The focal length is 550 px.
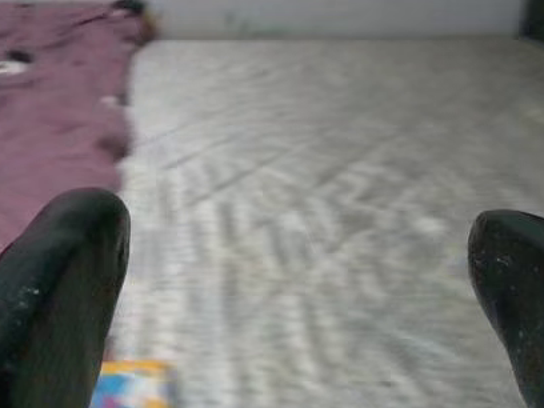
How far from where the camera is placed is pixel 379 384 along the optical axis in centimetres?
43.8

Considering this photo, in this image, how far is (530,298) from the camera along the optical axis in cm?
8.3

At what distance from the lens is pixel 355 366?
1.490 ft

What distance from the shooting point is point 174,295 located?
523 mm

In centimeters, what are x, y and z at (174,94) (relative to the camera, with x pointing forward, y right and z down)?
(100.0, -18.3, -20.4)

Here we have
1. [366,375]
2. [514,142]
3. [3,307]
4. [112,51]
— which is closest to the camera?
[3,307]

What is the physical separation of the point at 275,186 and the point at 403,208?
167mm

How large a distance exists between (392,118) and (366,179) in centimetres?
24.9

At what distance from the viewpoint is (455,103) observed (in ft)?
3.364

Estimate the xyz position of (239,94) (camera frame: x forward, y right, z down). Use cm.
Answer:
(101.6, -6.2, -20.7)

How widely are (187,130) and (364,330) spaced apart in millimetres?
490

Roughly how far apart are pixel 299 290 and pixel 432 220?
0.710ft

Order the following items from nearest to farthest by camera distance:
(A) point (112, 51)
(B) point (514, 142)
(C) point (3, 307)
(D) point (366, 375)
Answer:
(C) point (3, 307) < (D) point (366, 375) < (B) point (514, 142) < (A) point (112, 51)

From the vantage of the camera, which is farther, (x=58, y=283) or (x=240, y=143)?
(x=240, y=143)

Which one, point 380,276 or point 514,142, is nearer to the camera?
point 380,276

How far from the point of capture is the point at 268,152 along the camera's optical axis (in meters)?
0.803

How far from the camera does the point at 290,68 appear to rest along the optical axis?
1183 mm

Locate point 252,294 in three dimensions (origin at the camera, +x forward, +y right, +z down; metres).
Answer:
(0.529, -0.019, 0.087)

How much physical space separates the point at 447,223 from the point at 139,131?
0.484m

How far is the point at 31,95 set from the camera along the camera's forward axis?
909 millimetres

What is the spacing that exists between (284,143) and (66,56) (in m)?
0.549

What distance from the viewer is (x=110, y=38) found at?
1.199 meters

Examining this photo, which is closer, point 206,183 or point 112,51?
point 206,183
